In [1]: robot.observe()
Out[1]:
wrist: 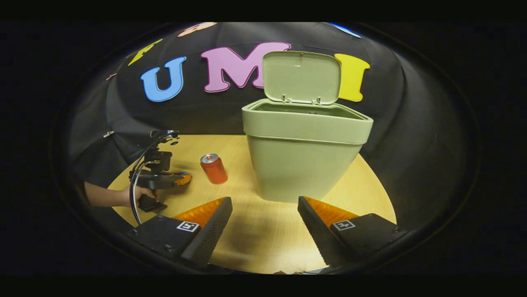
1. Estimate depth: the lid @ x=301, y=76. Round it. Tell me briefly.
Around 28 cm.
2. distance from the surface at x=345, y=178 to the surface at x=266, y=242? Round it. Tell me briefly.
Just about 36 cm.
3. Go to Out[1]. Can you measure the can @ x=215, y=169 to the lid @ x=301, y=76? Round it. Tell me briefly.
About 39 cm, straight-line.
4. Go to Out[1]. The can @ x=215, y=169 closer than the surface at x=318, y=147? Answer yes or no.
no
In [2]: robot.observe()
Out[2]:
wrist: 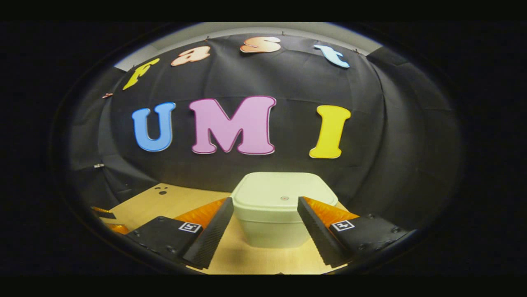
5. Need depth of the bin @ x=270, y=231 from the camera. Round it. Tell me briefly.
Approximately 23 cm.
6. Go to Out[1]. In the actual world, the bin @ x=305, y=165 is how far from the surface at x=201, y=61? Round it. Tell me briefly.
60 cm or so.
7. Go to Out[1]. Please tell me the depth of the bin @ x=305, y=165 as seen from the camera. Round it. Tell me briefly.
Estimated at 21 cm.
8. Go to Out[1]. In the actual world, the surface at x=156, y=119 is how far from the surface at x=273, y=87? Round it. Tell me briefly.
It comes to 86 cm.
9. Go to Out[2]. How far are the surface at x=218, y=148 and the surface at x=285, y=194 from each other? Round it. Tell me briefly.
roughly 41 cm
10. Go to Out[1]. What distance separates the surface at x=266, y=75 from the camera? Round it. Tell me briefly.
It's about 29 cm away.
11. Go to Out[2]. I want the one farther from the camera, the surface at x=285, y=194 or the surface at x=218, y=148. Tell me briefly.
The surface at x=218, y=148, it's more distant.
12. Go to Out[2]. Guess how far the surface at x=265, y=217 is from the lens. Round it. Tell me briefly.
I'd estimate 21 cm.
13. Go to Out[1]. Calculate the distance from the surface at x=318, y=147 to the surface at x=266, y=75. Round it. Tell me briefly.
It comes to 26 cm.
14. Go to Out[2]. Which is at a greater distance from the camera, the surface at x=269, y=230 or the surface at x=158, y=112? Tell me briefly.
It would be the surface at x=158, y=112.
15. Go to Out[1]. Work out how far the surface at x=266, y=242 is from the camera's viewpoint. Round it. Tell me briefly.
24 cm or so.
